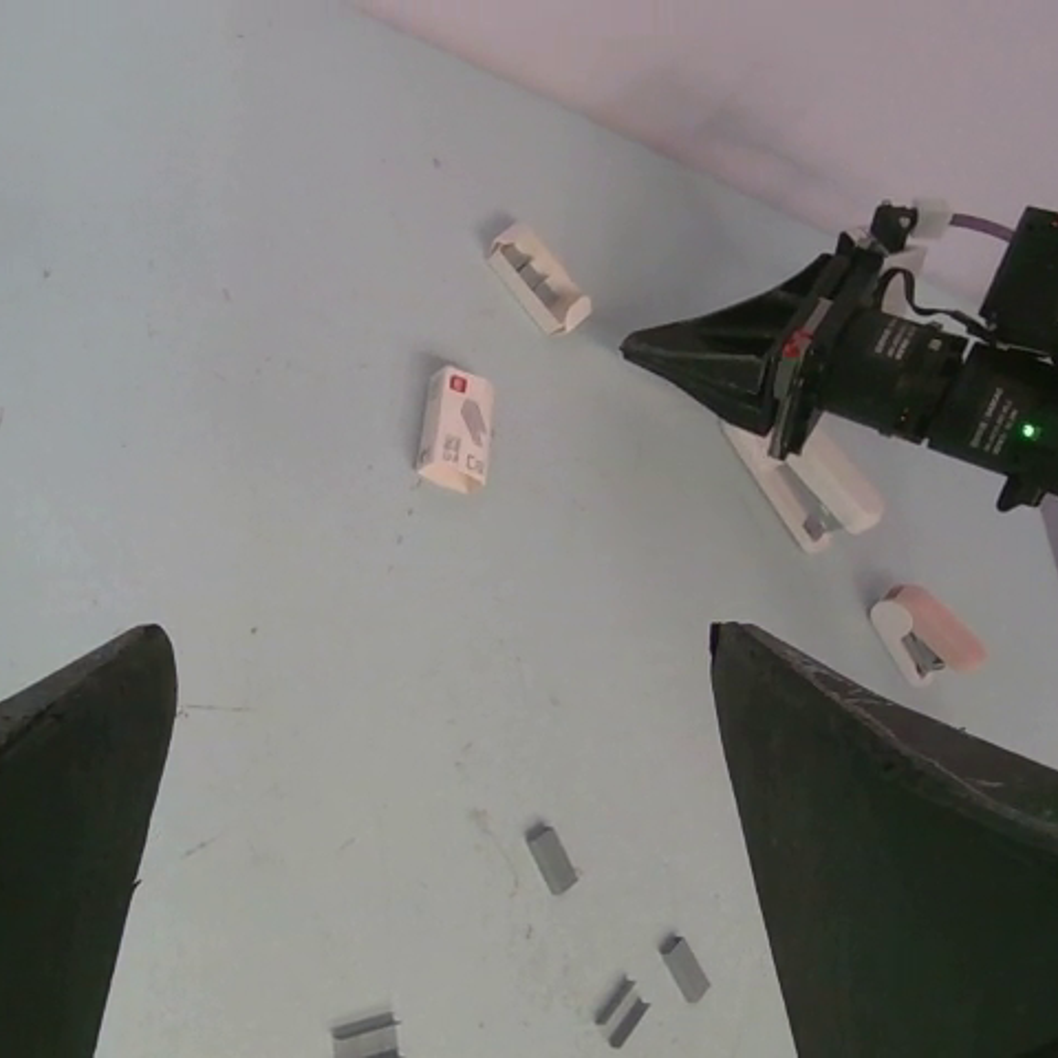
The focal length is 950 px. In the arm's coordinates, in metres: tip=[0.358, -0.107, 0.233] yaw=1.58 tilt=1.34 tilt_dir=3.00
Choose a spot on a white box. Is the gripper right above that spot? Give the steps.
White box: at (457, 424)
Where the gripper would land: (93, 811)
Offset right in the image ≈ 0.134 m
Offset up in the image ≈ 0.183 m
Image right, in the arm's axes = (cos(yaw), sin(yaw)) = (cos(1.58), sin(1.58)) = (-0.009, 1.000)
Image up, in the arm's axes = (-sin(yaw), cos(yaw)) = (-1.000, -0.009)
Move = offset right * image right + offset up * image up = 0.134 * (-0.009, 1.000) + 0.183 * (-1.000, -0.009) = (-0.184, 0.132) m
Target = tip + move = (0.358, -0.107) + (-0.184, 0.132) = (0.174, 0.025) m
Length of the move = sqrt((-0.184)^2 + 0.132^2) = 0.226 m
Lined up (within 0.02 m)? 0.226 >= 0.02, so no
